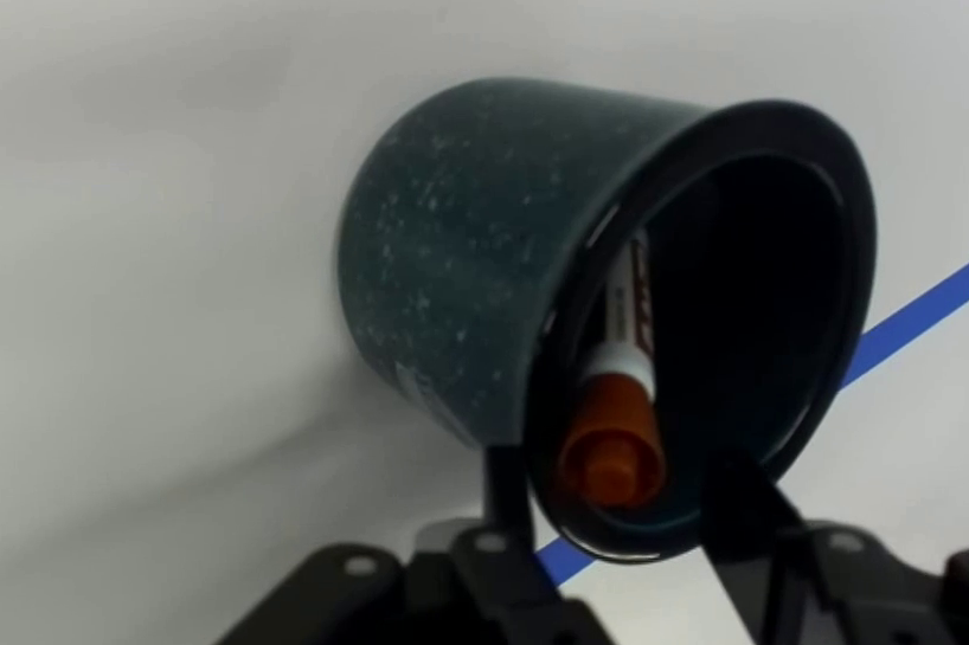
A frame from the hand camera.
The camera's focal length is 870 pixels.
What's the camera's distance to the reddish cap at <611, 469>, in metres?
about 0.157 metres
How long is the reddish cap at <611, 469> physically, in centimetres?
about 2.6 centimetres
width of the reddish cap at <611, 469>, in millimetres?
about 17 millimetres
